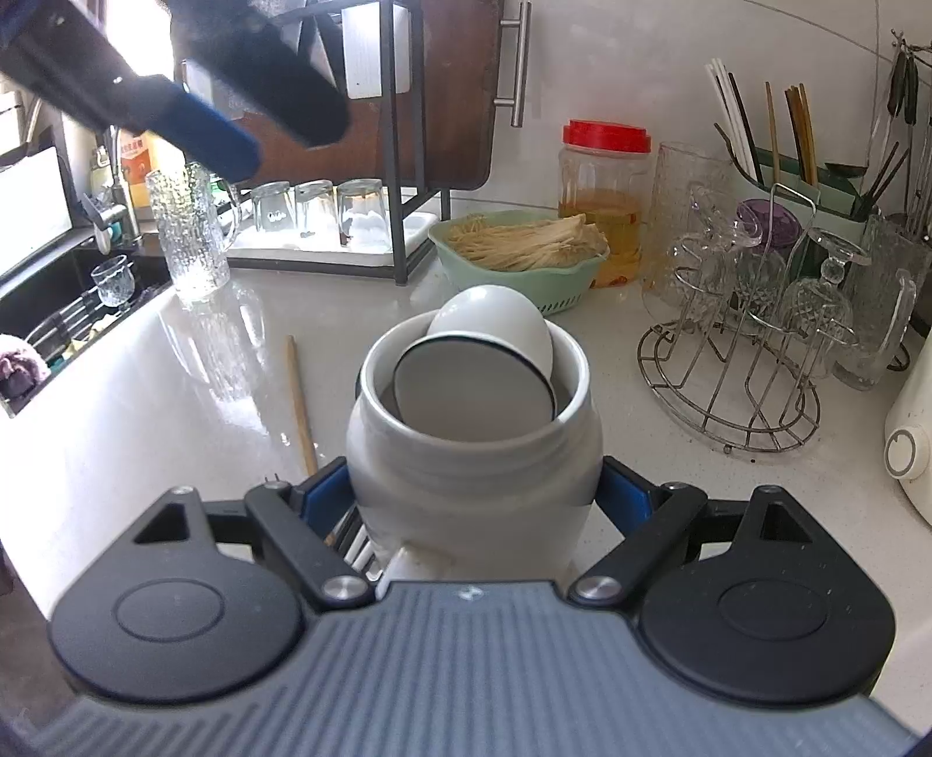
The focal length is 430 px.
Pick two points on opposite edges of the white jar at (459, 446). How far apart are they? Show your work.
Physical size ≈ 6.7 cm
Edge pixels: (347, 435), (601, 460)
Size in the image = √((601 − 347)² + (460 − 435)²) = 255 px
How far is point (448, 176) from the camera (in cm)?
43.2
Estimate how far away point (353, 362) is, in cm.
32.6
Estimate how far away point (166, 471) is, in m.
0.229
